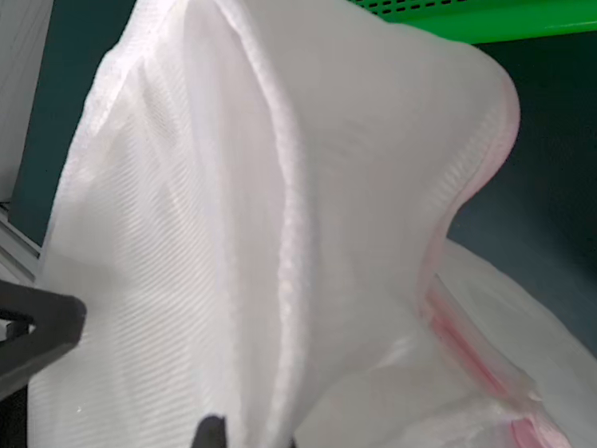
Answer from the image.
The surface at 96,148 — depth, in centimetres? Approximately 17.3 centimetres.
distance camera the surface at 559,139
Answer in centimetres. Approximately 38.6 centimetres.
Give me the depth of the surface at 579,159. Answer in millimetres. Approximately 382 millimetres.
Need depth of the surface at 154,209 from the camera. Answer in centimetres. Approximately 15.7 centimetres.
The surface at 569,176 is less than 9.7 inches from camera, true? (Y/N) N.
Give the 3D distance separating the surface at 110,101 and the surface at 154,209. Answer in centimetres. Approximately 3.9 centimetres.
